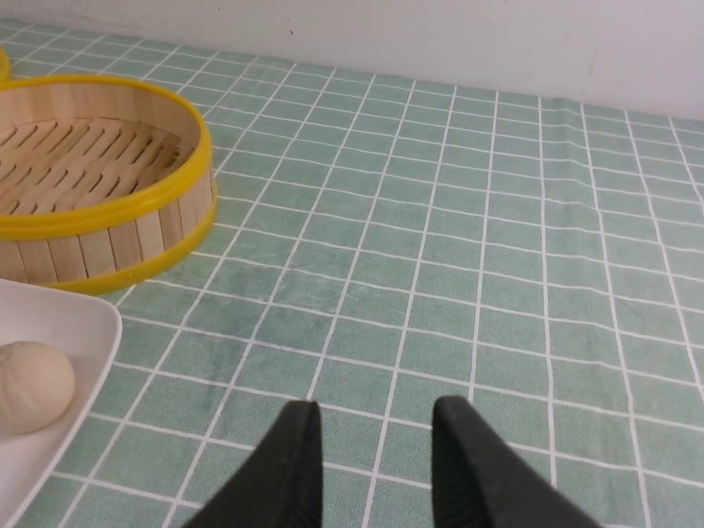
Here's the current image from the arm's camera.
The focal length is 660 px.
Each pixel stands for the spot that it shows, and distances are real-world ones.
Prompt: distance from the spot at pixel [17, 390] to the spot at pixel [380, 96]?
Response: 524 millimeters

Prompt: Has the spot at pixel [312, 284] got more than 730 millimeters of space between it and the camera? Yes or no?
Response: No

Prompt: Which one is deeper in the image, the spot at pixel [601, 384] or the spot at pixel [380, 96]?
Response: The spot at pixel [380, 96]

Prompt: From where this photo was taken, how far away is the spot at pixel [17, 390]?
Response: 343 millimeters

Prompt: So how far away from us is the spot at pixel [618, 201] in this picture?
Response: 607 millimeters

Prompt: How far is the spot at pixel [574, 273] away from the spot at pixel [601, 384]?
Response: 115 millimeters

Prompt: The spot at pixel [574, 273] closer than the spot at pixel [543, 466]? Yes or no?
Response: No

